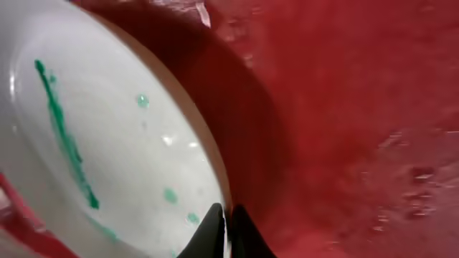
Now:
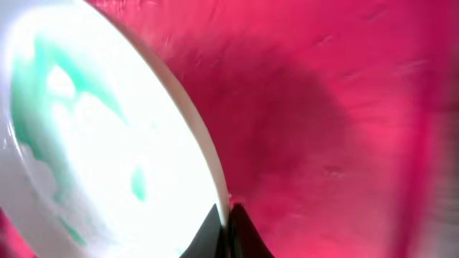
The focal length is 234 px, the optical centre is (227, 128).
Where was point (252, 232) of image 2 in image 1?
on the gripper
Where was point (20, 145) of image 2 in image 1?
out of view
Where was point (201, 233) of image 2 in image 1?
on the gripper
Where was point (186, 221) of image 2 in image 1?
out of view
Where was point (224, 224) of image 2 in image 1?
on the gripper
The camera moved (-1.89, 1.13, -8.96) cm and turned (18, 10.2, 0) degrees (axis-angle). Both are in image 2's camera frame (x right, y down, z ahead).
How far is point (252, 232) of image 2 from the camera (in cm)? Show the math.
Same point in image 1: it moves with the camera, so can't triangulate
Estimated depth: about 6.8 cm
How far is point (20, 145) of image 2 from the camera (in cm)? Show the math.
Same point in image 1: out of view, so can't triangulate
Estimated depth: about 14.6 cm
